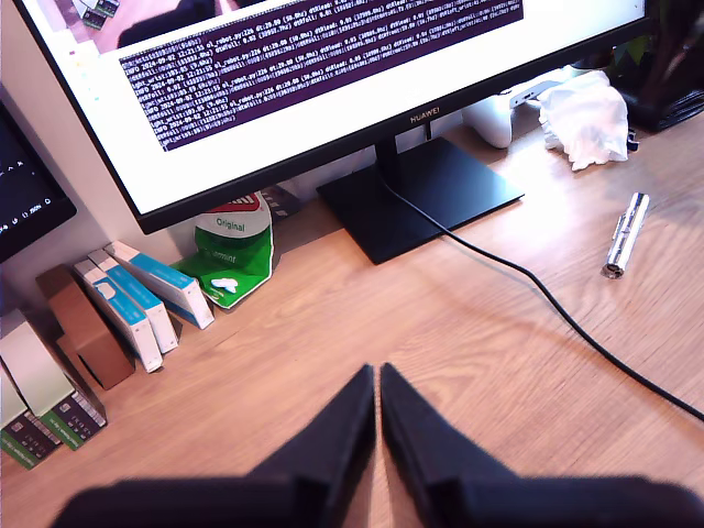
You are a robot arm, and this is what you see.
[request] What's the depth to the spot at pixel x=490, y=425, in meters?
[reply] Around 0.350 meters.
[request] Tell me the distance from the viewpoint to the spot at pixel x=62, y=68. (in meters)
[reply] Around 0.353 meters.
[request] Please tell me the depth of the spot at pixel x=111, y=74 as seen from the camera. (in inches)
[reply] Around 14.4 inches.
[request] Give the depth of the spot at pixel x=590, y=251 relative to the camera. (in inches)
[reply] Around 18.1 inches.
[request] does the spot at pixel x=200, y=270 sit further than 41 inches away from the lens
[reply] No.
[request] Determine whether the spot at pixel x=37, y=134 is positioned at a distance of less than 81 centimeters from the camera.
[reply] Yes.
